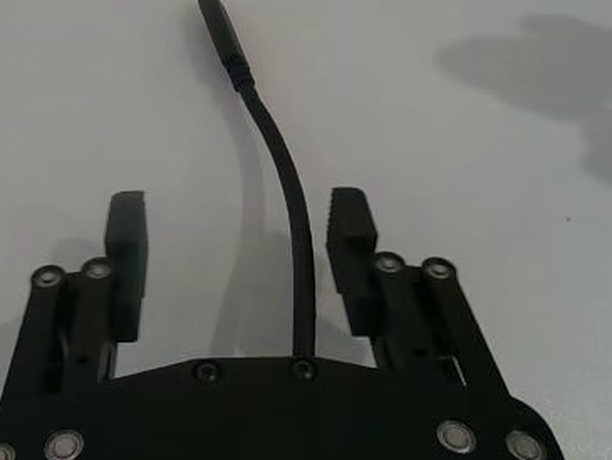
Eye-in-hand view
Prompt: Which sits further from the lens, the spot at 32,386 or the spot at 91,225?
Response: spot at 91,225

Prompt: Which sits further from the lens, the spot at 118,311 or the spot at 525,59?
Response: spot at 525,59

Prompt: Which sits further from the lens, the spot at 389,135 or the spot at 257,420?
Response: spot at 389,135

Prompt: does the camera sit more than 20 cm from the spot at 406,345
True or false?
Response: False.

Prompt: How far apart are the spot at 32,386 and the spot at 389,135 in real space, point to point (cm)? Just the number.
Response: 14.1

